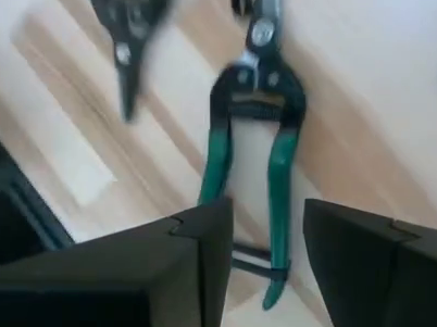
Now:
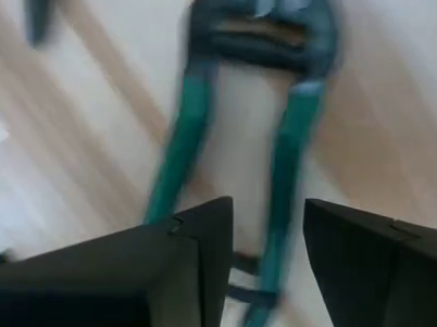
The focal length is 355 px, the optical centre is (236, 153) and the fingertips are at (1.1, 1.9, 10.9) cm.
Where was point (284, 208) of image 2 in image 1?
[282, 209]
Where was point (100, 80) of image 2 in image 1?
[166, 142]
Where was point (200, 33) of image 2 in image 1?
[218, 104]
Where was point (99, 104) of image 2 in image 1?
[167, 157]
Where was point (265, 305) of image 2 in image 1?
[281, 278]
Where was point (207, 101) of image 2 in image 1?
[229, 146]
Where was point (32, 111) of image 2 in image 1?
[128, 164]
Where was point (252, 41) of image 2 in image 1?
[253, 106]
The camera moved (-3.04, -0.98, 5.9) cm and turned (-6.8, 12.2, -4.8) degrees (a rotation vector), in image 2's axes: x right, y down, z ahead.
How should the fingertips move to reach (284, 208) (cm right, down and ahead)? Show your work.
In image 1: (282, 209)
Lens distortion: small
Corrected for the turn = (282, 209) rotated by (6.8, -12.2, 4.8) degrees = (203, 167)
Parallax in x = 203 - 284 = -81 px
Pixels from centre = 203 - 236 = -33 px
Depth = (focal length * move right - pixels from centre * move ahead) / parallax = (355 * (-3.04) - (-33) * 5.9) / (-81) = (-1079.2 - (-194.7)) / (-81) = -884.5 / (-81) = 10.9 cm
Right of the camera = (x - centre x) * depth / focal length = (284 - 236) * 10.9 / 355 = 1.5 cm
Down from the camera = (y - centre y) * depth / focal length = (208 - 153) * 10.9 / 355 = 1.7 cm
Offset = (right, down, depth) - fingertips = (1.5, 1.7, 10.9) - (1.1, 1.9, 10.9) = (0.4, -0.2, 0.0) cm
Between the fingers? yes
